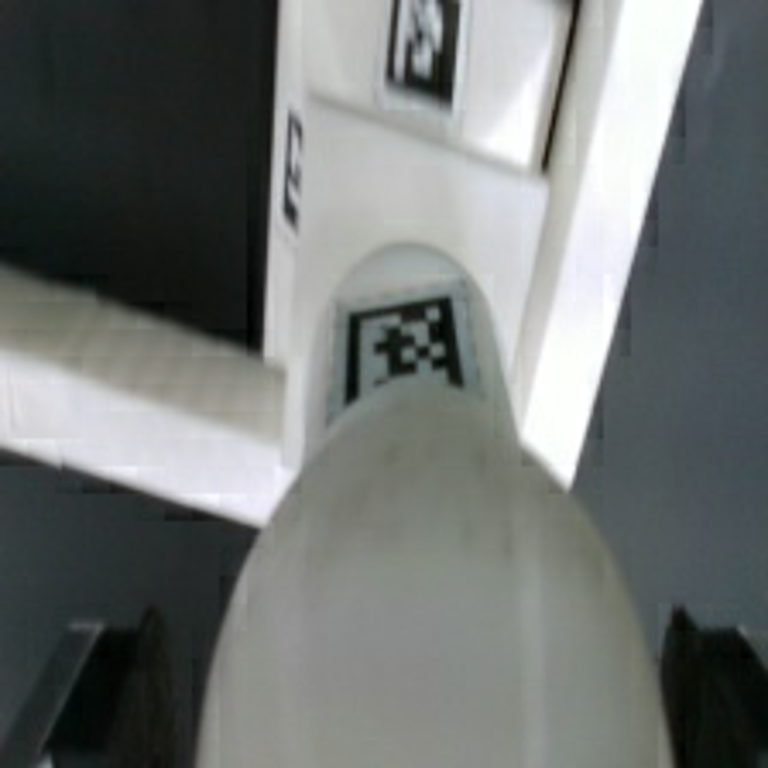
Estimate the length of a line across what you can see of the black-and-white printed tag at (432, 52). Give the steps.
True span ≈ 2.2 cm
Edges: (387, 48), (459, 55)
Apparent span = sqrt((459 - 387)^2 + (55 - 48)^2) = 72 px
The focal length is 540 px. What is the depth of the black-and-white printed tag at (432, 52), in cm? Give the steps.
Distance = focal length * true span / apparent span = 540 * 2.2 / 72 = 16.5 cm
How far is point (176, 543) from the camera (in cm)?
23.6
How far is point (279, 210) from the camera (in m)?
0.188
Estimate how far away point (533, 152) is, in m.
0.176
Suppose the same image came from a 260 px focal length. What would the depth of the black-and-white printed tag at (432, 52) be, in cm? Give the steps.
Distance = focal length * true span / apparent span = 260 * 2.2 / 72 = 7.9 cm
